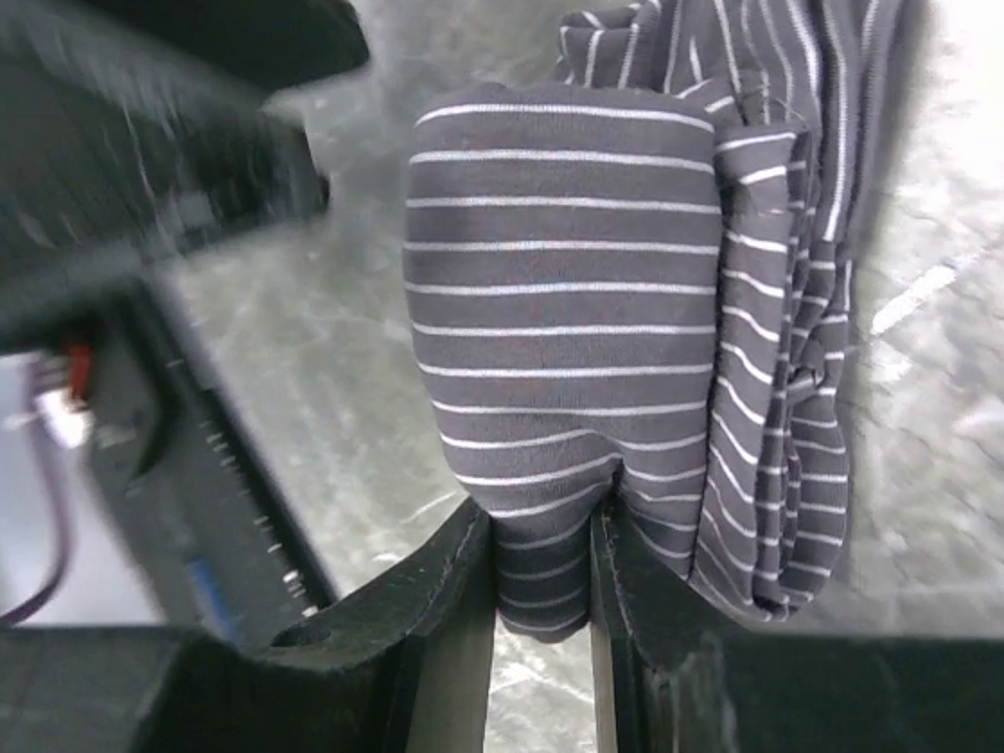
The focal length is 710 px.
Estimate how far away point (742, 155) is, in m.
0.114
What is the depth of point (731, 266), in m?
0.122
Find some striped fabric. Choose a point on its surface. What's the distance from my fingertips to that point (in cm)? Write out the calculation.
Where the fingertips would meet: at (545, 504), depth ≈ 14.9 cm
Striped fabric: at (634, 227), depth ≈ 10.5 cm
Forward = object depth − fingertip depth = 10.5 − 14.9 = -4.4 cm
Right of the fingertips ≈ 1.5 cm
Down from the fingertips ≈ -4.7 cm
Distance = √(forward² + right² + down²) = √((-4.4)² + 1.5² + (-4.7)²) = 6.6 cm
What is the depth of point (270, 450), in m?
0.258
